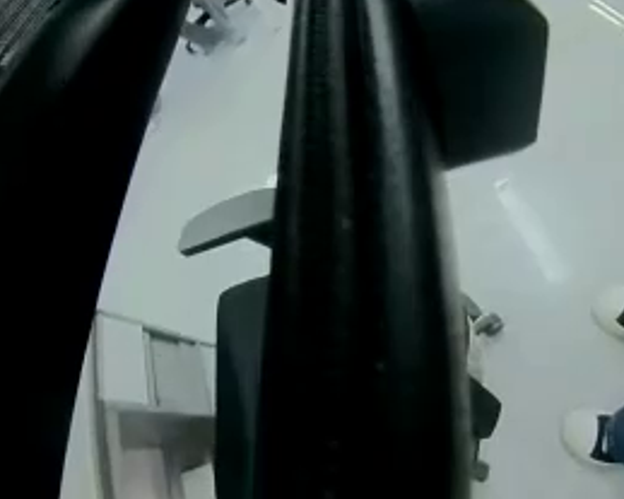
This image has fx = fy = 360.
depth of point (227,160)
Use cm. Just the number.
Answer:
200.3
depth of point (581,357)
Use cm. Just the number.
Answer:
80.5
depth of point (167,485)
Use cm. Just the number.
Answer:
92.7
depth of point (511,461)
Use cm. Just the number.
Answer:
78.0
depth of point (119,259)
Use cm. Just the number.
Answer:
215.2
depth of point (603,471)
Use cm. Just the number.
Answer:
64.8
